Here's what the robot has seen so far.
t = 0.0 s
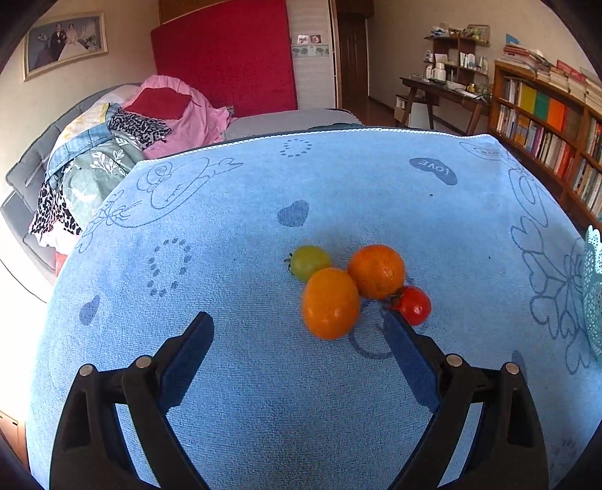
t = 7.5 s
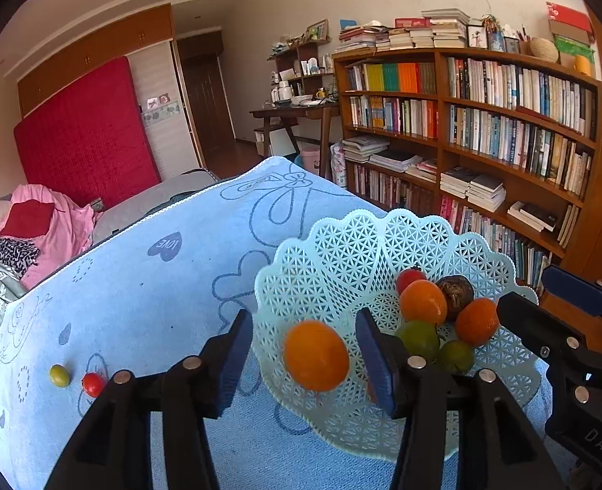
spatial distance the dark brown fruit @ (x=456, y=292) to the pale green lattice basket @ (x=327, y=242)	12.2 centimeters
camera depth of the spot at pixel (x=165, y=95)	242.6 centimeters
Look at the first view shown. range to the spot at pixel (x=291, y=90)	235.1 centimeters
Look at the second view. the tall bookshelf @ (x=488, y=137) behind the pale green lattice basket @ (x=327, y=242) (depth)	62.6 centimeters
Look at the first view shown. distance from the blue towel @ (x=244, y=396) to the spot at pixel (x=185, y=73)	331.0 centimeters
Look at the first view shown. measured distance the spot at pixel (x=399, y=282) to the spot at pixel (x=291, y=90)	295.0 centimeters
